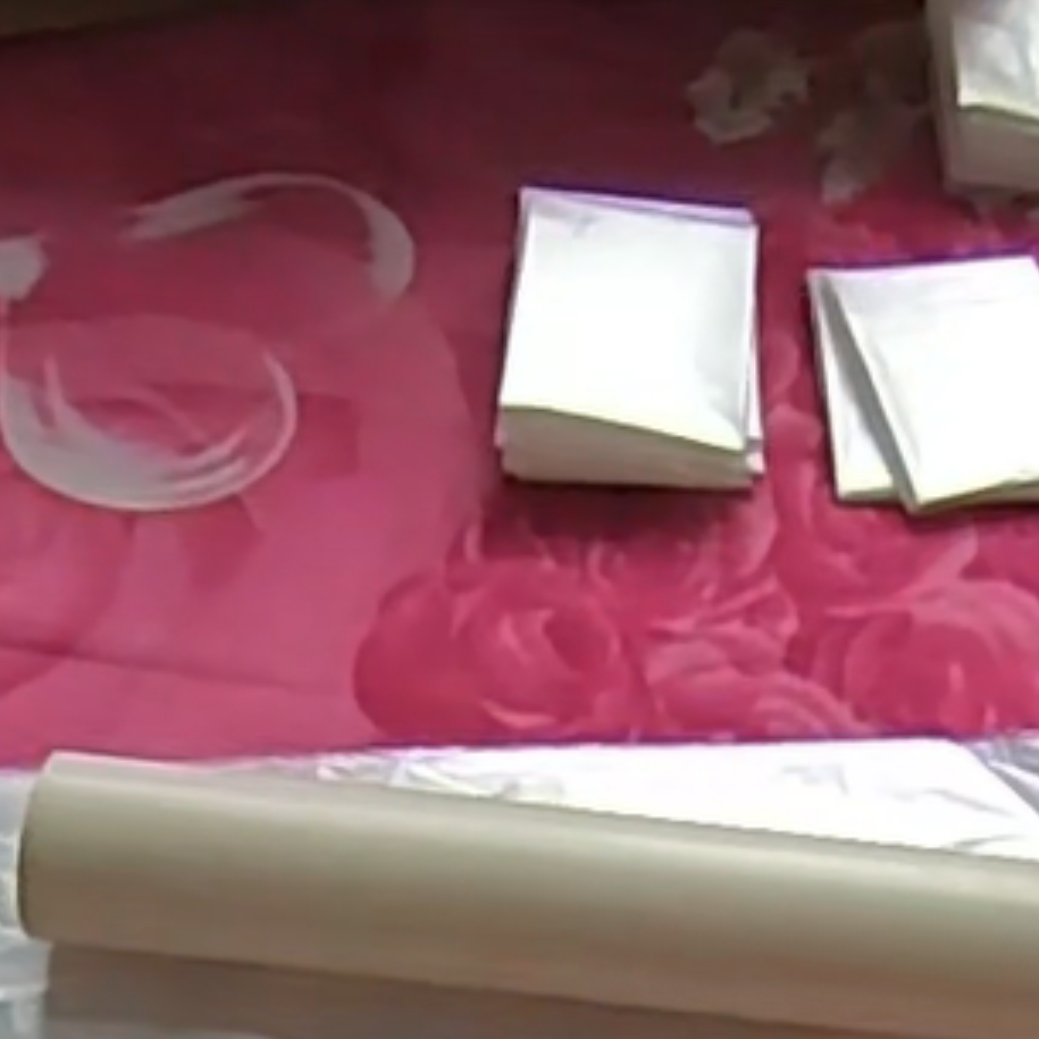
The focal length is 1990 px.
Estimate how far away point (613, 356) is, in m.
0.521
